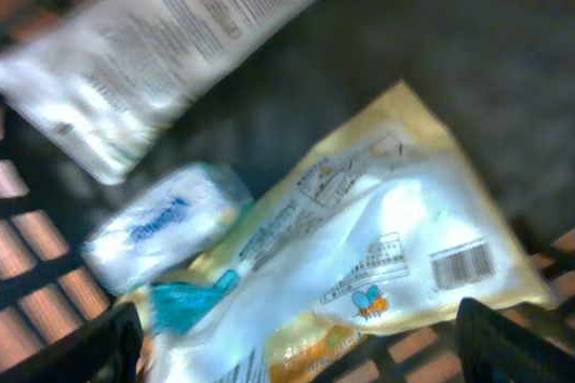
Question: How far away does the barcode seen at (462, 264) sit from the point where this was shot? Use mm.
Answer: 161 mm

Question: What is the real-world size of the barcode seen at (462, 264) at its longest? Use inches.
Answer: 1.1 in

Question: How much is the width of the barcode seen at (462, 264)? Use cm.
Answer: 1.7 cm

